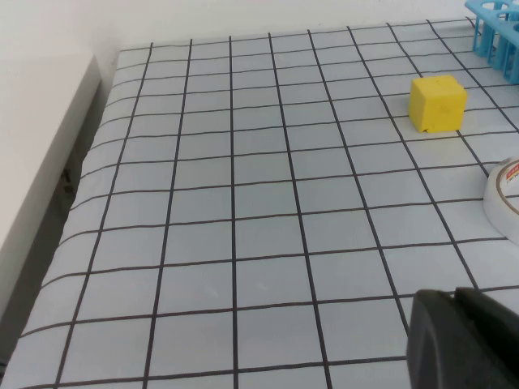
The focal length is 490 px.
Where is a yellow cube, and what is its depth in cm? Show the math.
Location: (437, 103)
Opposite edges: (409, 104), (465, 104)
Span in the image = 465 − 409 = 56 px
Actual span ≈ 5.0 cm
Depth = focal length × actual span ÷ span in the image = 490 × 5.0 ÷ 56 = 43.8 cm
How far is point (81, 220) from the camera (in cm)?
40.4
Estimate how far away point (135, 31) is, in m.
0.681
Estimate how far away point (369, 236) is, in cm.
36.6
